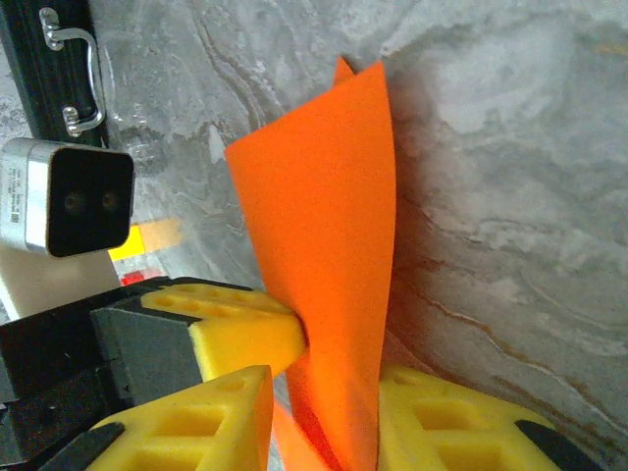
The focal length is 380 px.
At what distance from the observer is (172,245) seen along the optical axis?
30.4 centimetres

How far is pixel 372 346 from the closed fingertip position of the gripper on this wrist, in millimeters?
18

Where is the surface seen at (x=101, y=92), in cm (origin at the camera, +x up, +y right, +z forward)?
(14.7, -22.0, 39.0)

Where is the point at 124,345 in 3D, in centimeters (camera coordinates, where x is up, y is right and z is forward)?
(-4.0, -6.9, 13.7)

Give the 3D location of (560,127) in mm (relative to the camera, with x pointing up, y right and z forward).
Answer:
(17, 38, 58)

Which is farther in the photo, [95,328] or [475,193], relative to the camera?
[95,328]

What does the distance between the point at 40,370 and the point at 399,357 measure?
118 millimetres

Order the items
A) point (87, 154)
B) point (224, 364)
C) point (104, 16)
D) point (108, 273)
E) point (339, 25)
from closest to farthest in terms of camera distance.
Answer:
point (339, 25) → point (224, 364) → point (87, 154) → point (108, 273) → point (104, 16)

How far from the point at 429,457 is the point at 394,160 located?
57 millimetres

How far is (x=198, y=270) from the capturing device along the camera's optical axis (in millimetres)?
255

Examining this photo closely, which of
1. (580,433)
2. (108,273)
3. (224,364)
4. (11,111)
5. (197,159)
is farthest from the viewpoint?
(11,111)

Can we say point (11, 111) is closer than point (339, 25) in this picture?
No

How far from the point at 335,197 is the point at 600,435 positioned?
73 millimetres

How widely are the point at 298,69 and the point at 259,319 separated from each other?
0.083 metres

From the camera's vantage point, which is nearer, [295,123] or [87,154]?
[295,123]

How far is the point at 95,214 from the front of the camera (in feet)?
0.514

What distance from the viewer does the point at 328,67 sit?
0.324 ft

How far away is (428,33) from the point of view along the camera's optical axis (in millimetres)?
73

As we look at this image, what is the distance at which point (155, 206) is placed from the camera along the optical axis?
0.320m

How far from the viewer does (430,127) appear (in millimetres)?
78

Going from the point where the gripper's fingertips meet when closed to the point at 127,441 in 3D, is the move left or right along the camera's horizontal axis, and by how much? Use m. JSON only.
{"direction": "left", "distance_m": 0.031}

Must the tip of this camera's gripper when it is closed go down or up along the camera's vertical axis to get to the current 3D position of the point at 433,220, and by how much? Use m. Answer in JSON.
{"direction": "up", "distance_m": 0.039}

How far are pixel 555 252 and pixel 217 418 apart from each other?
0.067m

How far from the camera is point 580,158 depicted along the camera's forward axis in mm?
57

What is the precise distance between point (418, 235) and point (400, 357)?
3.7 centimetres

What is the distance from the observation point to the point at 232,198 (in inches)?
6.92

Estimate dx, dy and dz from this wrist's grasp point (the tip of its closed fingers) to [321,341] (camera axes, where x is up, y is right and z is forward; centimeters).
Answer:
(-0.1, 0.1, 3.8)
